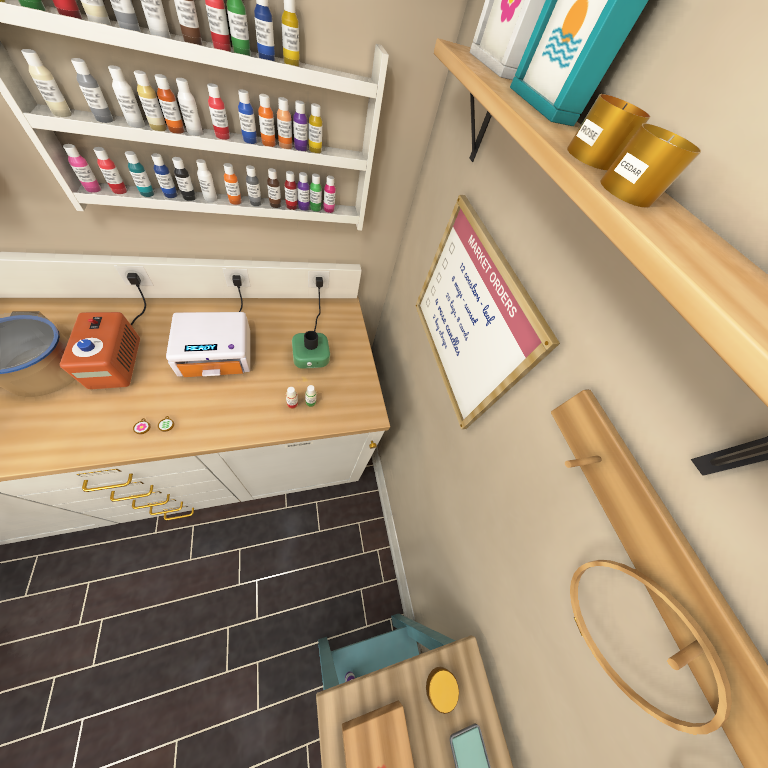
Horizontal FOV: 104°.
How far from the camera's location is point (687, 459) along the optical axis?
0.36m

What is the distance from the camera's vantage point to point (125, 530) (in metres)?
1.41

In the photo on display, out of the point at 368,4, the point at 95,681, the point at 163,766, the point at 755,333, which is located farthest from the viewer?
the point at 95,681

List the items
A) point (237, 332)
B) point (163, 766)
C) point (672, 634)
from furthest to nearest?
point (163, 766) → point (237, 332) → point (672, 634)

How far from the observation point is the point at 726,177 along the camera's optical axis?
312mm

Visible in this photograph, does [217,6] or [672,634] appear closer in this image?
[672,634]

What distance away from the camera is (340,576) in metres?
1.49

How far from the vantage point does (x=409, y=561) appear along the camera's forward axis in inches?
55.06

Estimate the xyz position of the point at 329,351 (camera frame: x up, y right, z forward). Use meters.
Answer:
(0.118, -0.198, 1.079)

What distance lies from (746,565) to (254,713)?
5.550 feet

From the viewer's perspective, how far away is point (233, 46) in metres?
0.64

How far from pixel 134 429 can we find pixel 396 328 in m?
0.97

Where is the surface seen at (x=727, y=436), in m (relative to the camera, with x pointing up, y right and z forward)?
(-0.058, 0.378, 0.327)

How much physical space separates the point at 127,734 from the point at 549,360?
1919mm

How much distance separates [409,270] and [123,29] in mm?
848

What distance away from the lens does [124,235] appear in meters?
0.94

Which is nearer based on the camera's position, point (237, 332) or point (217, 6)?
point (217, 6)

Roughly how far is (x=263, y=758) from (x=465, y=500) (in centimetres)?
132.6

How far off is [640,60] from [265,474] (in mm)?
1397

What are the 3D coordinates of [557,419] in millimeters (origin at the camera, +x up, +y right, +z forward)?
(-62, 302, 517)

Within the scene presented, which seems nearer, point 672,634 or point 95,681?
point 672,634

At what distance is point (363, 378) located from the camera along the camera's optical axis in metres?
1.11

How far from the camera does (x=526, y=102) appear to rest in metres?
0.45
